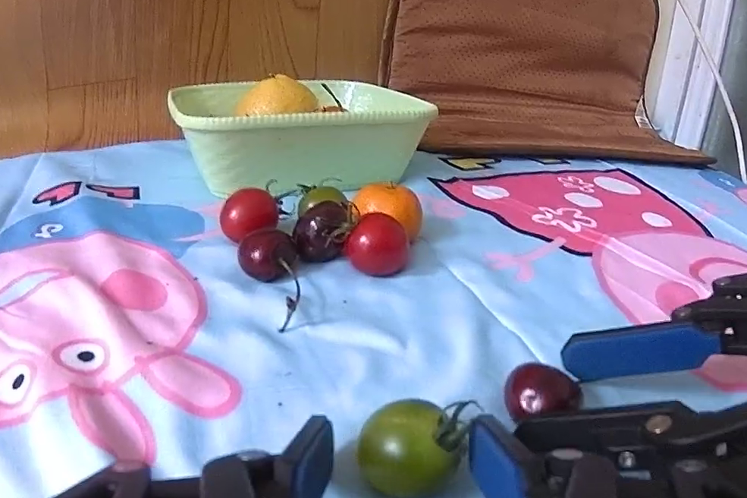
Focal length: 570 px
The green tomato near (410, 448) lies at roughly 144 mm from the camera.
The breadth of the red tomato near (377, 250) is about 29 mm.
The blue cartoon-pig sheet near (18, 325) is at a depth of 194 mm.
Given the red tomato near (377, 250) and the brown cushion, the farther one from the lens is the brown cushion.
The width of the green tomato near (410, 448) is 28 mm.
